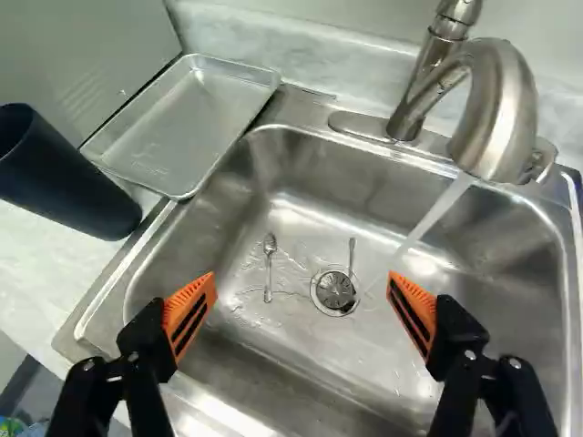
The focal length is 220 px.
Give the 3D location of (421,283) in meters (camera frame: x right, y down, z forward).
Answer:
(0.269, 0.124, 0.476)

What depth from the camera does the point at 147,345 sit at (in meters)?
0.105

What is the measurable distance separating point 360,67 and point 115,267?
1.663ft

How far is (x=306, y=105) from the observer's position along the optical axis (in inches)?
16.58

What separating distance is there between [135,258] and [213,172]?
0.167m

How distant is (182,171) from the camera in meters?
0.354

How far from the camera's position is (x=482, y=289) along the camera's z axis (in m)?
0.415

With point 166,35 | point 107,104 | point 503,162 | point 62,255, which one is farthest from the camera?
point 166,35

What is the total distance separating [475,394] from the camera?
0.281 ft

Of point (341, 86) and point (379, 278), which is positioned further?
point (379, 278)

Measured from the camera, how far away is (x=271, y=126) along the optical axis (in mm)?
402

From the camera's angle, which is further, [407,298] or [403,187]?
[403,187]

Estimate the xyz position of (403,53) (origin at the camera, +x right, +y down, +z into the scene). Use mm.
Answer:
(168, -284, 346)

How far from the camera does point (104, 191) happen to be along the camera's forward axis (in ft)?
0.846

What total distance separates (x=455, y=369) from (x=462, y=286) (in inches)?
17.92

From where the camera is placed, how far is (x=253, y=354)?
424mm

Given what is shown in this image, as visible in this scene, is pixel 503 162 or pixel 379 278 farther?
pixel 379 278

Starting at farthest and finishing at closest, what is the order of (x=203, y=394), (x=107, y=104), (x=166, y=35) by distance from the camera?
(x=166, y=35) > (x=107, y=104) > (x=203, y=394)

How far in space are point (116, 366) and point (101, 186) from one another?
0.243m

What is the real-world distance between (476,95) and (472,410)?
18.2 cm

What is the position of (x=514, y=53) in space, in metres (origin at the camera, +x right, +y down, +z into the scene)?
(0.149, -0.121, 0.142)

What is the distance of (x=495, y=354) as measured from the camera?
33.3 centimetres

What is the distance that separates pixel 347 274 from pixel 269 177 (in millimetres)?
285
